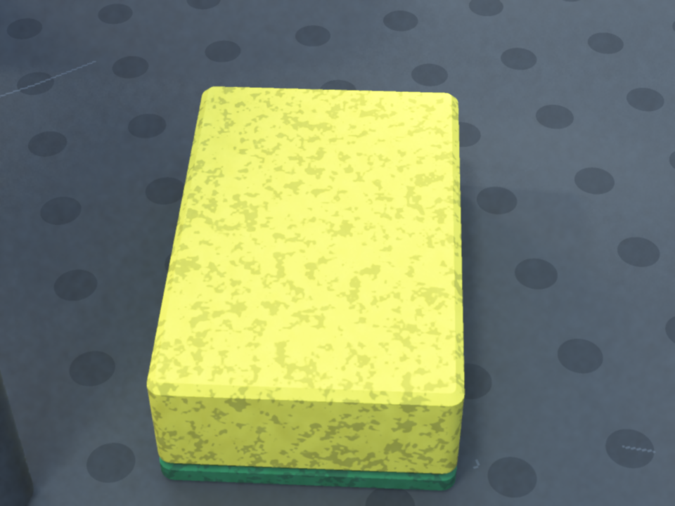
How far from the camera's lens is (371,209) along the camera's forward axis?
0.339 metres

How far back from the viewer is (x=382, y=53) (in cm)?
44.3

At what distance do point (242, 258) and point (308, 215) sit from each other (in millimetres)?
22

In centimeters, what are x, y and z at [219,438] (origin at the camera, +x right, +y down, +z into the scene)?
(-2.8, 4.3, 31.0)

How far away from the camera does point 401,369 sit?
0.302 metres

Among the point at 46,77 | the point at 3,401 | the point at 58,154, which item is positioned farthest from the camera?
the point at 46,77

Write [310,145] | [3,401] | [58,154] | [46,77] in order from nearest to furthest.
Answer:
[3,401] < [310,145] < [58,154] < [46,77]

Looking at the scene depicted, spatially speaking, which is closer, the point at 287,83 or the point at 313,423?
the point at 313,423

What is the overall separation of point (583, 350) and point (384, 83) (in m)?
0.124

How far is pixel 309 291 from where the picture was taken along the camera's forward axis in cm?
31.9

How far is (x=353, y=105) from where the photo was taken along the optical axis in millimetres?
368

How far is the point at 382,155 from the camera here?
13.90 inches

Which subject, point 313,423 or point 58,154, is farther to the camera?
point 58,154

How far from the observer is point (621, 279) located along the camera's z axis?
37.1cm

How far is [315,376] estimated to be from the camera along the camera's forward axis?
30.0cm

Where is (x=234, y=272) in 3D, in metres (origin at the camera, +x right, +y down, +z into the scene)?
(-0.025, 0.005, 0.323)

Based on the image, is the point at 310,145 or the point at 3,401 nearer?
the point at 3,401

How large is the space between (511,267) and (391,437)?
0.086 metres

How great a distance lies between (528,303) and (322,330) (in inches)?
3.07

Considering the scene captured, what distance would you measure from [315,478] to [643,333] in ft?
0.329

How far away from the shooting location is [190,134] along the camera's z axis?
415 mm

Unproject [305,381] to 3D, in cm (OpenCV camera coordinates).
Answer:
(-0.7, 2.9, 29.9)

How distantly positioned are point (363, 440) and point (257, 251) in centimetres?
5.5
